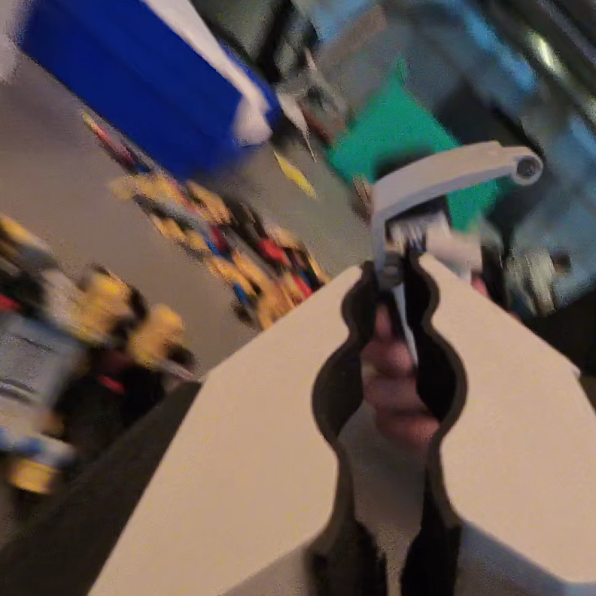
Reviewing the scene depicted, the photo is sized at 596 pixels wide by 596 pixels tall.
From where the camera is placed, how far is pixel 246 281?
1.575 feet

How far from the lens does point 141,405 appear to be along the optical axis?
264 millimetres

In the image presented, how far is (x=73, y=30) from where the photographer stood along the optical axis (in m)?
0.556

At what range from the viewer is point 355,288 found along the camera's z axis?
119 mm

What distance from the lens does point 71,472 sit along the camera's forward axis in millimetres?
205

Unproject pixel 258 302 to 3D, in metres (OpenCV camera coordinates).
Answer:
(-0.023, 0.006, 0.472)

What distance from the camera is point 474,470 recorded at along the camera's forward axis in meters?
0.075

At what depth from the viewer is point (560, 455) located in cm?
7.6

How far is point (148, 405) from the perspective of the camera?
10.40 inches

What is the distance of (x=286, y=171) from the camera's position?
102.6cm
